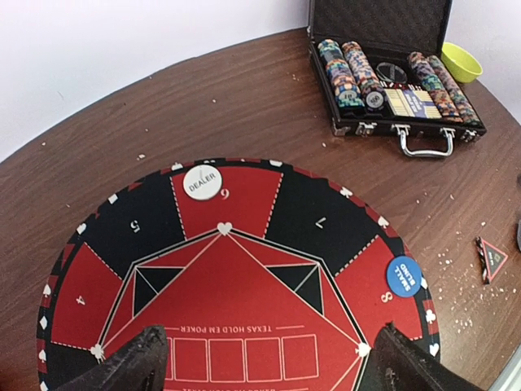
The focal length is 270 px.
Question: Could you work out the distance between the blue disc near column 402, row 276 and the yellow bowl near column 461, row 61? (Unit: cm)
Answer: ~55.1 centimeters

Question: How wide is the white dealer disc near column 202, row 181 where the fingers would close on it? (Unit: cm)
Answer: ~4.8 centimeters

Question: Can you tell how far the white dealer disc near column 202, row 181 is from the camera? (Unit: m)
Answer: ~0.325 meters

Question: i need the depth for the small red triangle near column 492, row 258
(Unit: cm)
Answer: ~29.0 centimeters

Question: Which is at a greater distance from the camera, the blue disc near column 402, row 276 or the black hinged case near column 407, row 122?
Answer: the black hinged case

